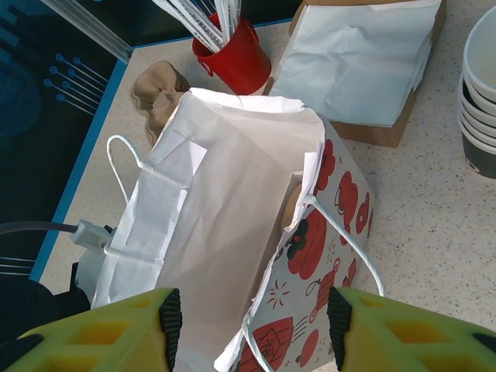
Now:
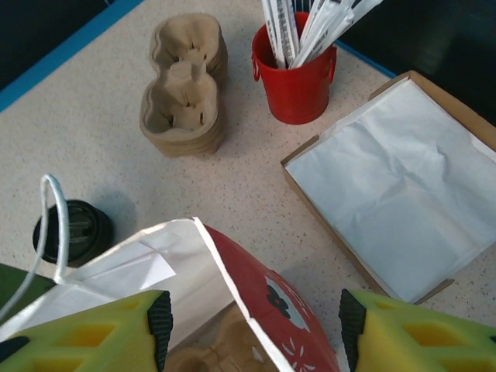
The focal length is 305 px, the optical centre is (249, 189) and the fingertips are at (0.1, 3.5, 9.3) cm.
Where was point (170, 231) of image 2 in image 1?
[186, 117]
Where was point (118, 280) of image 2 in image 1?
[174, 166]
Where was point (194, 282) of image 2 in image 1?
[230, 172]
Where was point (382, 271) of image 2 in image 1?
[365, 119]
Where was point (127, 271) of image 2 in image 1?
[177, 158]
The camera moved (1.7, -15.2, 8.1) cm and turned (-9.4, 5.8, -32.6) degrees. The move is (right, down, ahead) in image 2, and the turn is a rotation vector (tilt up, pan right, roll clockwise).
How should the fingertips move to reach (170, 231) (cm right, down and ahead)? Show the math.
Match in image 1: (186, 117)
Lens distortion: small
Without the rotation = (186, 117) rotated by (9.4, -5.8, 32.6) degrees = (218, 28)
Disparity in y = 28 − 231 = -203 px
Pixels from centre = 28 − 189 = -161 px
Depth = (focal length × move down − pixels from centre × move ahead) / disparity = (305 × (-15.2) − (-161) × 8.1) / (-203) = (-4636 − (-1304.1)) / (-203) = -3331.9 / (-203) = 16.4 cm
Right of the camera = (x − centre x) × depth / focal length = (170 − 249) × 16.4 / 305 = -4.2 cm
Down from the camera = (y − centre y) × depth / focal length = (231 − 189) × 16.4 / 305 = 2.3 cm
Offset = (right, down, depth) − fingertips = (-4.2, 2.3, 16.4) − (0.1, 3.5, 9.3) = (-4.3, -1.2, 7.1) cm
Between the fingers? no
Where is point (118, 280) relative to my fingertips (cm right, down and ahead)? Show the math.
Match in image 1: (174, 166)
Lens distortion: small
Without the rotation = (174, 166) rotated by (9.4, -5.8, 32.6) degrees = (179, 67)
Disparity in y = 67 − 280 = -213 px
Pixels from centre = 67 − 189 = -122 px
Depth = (focal length × move down − pixels from centre × move ahead) / disparity = (305 × (-15.2) − (-122) × 8.1) / (-213) = (-4636 − (-988.2)) / (-213) = -3647.8 / (-213) = 17.1 cm
Right of the camera = (x − centre x) × depth / focal length = (118 − 249) × 17.1 / 305 = -7.3 cm
Down from the camera = (y − centre y) × depth / focal length = (280 − 189) × 17.1 / 305 = 5.1 cm
Offset = (right, down, depth) − fingertips = (-7.3, 5.1, 17.1) − (0.1, 3.5, 9.3) = (-7.4, 1.6, 7.8) cm
Between the fingers? no
